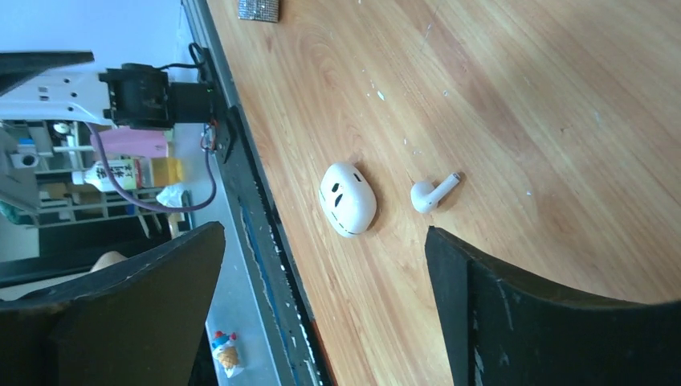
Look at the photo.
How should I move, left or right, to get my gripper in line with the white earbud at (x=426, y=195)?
Right.
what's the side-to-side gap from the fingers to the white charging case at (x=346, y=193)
1.2 centimetres to the right.
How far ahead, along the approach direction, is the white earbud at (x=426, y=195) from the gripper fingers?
4.0 centimetres.
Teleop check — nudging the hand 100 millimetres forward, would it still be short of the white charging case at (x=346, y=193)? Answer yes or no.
No.
